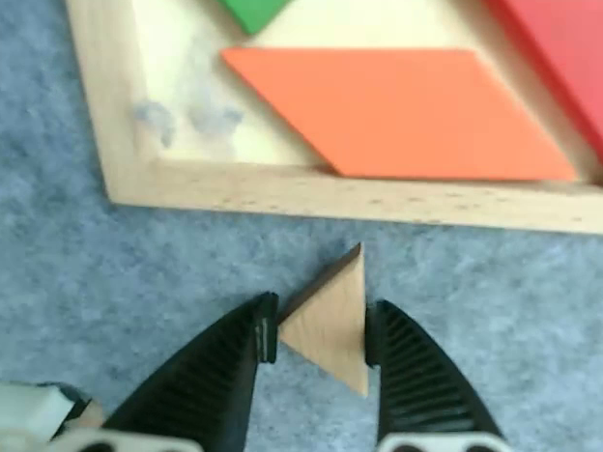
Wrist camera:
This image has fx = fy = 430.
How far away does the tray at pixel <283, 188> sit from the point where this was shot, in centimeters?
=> 8.6 centimeters.
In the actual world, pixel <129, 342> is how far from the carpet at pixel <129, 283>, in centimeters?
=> 2.1 centimeters.
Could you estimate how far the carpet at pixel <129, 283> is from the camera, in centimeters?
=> 11.3 centimeters.
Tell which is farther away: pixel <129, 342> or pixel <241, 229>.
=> Pixel <129, 342>.
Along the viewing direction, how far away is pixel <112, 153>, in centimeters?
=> 8.7 centimeters.
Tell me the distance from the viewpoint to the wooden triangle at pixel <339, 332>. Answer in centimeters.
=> 10.6 centimeters.
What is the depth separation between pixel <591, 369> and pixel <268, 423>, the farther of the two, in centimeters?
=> 2.5 centimeters.
